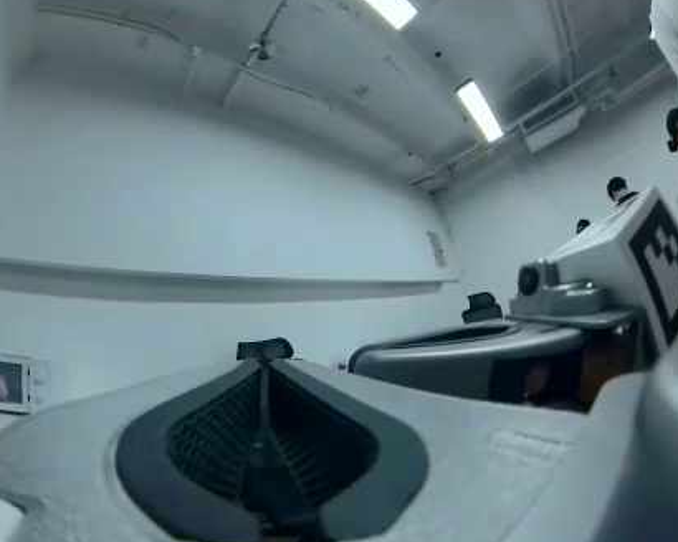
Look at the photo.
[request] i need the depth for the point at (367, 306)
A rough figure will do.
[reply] 102 in
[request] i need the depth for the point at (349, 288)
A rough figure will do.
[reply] 97 in
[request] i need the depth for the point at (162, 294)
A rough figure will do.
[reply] 49 in
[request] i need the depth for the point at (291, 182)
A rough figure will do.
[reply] 83 in
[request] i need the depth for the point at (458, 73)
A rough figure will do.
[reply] 96 in
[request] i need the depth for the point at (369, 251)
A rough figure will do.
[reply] 103 in
